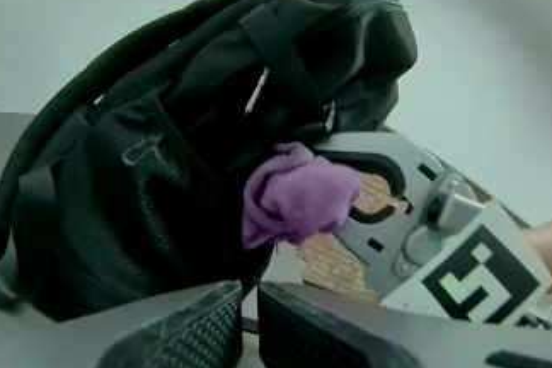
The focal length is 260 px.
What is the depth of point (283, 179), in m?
0.19
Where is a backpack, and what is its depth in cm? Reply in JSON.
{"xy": [116, 198], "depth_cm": 17.5}
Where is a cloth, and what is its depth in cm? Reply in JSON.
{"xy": [302, 195], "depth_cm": 17.8}
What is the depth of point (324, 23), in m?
0.17
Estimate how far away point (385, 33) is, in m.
0.20
